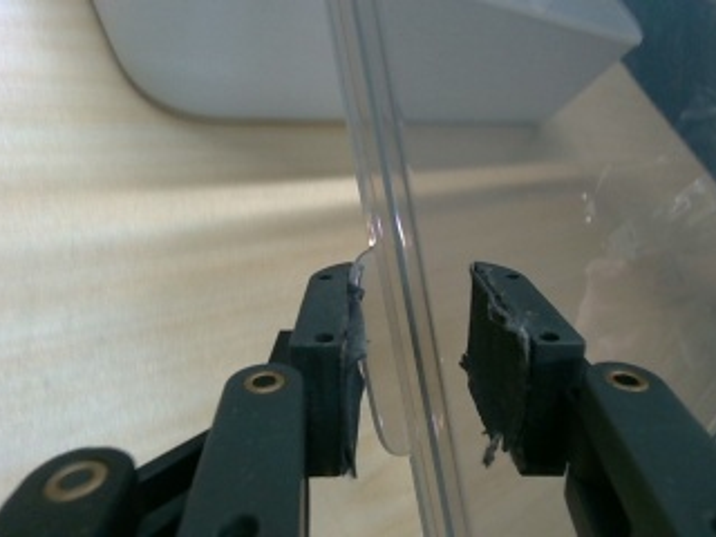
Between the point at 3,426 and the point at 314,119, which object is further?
the point at 314,119

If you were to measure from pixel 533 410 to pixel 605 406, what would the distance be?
0.046ft

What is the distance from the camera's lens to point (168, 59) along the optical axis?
0.539 feet

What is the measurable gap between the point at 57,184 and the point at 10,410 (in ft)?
0.226

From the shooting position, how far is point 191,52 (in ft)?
0.528

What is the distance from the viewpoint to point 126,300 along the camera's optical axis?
0.472 feet

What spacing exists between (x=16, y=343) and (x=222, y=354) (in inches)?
2.04

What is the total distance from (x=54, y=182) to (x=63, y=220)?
14mm

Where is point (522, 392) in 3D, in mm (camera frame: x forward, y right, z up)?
(76, 26, -20)

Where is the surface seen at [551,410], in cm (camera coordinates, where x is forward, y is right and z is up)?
(7.5, 3.0, -2.2)

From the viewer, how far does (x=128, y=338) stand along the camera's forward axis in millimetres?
139

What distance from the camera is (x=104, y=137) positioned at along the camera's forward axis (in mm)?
168

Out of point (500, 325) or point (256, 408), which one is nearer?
point (256, 408)

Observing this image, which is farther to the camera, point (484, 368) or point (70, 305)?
point (70, 305)

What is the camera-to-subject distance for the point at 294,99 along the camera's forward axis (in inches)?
7.84

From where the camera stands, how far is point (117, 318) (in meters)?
0.140

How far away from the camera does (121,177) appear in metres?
0.163
